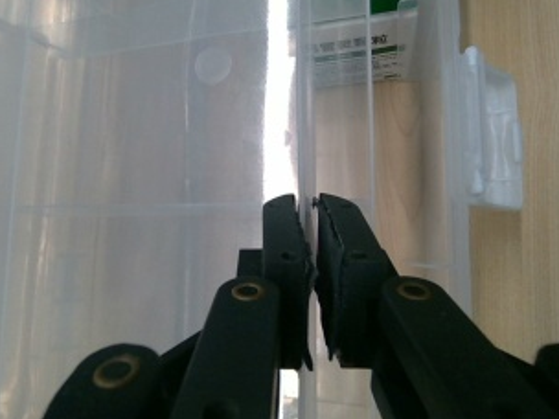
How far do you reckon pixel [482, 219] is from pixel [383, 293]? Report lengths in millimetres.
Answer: 204
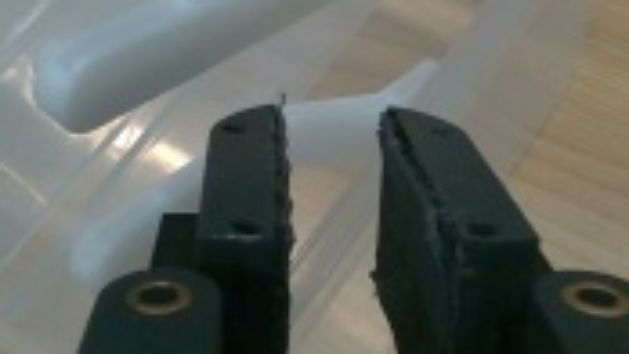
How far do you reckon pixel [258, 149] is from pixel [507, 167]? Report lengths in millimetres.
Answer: 137
